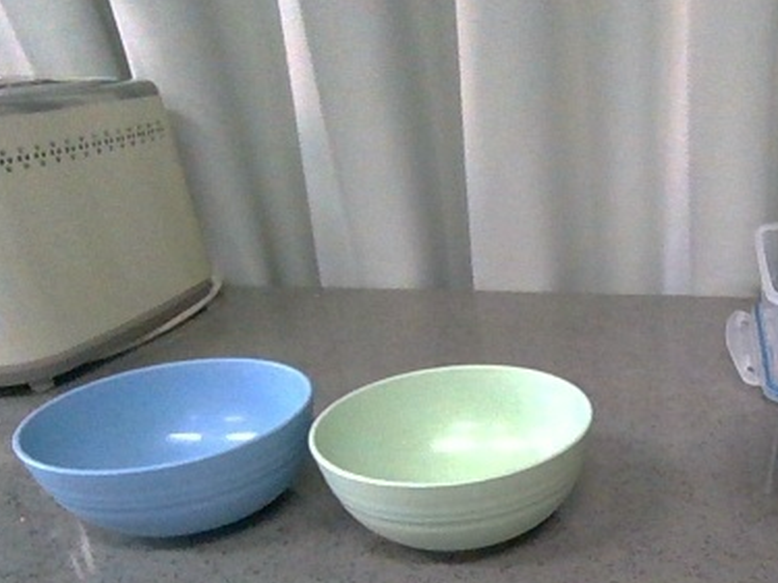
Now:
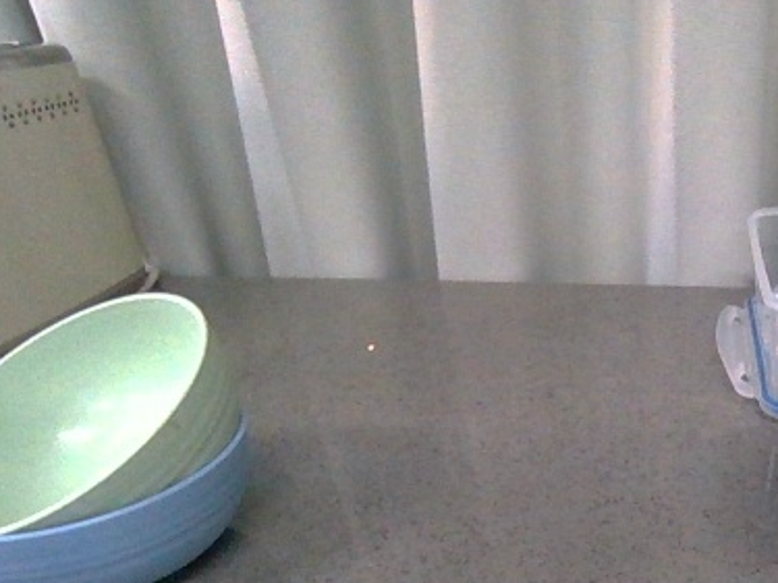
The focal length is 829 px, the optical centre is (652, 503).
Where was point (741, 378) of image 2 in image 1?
[747, 369]
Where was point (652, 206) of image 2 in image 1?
[669, 223]
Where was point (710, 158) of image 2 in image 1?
[721, 180]
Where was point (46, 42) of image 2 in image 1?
[135, 78]
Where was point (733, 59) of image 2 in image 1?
[742, 91]
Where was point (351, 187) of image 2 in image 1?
[397, 206]
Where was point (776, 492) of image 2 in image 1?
[777, 461]
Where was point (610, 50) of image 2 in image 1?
[632, 85]
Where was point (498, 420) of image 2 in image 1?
hidden
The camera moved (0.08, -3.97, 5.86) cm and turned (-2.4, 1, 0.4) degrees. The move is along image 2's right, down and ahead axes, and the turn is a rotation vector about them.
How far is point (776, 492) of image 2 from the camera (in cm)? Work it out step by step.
Match in image 1: (777, 461)
Lens distortion: small
Without the rotation = (777, 461) rotated by (2.4, -1, -0.4) degrees = (762, 425)
Disparity in y = 425 - 492 = -67 px
Pixels from centre = 425 - 503 = -78 px
Depth = (focal length · move down - pixels from centre · move ahead) / disparity = (829 · (-3.97) - (-78) · 5.86) / (-67) = (-3291.13 - (-457.08)) / (-67) = -2834.05 / (-67) = 42.3 cm
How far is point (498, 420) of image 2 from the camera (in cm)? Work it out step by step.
Match in image 1: hidden, so can't triangulate
Estimated depth ≈ 49.5 cm
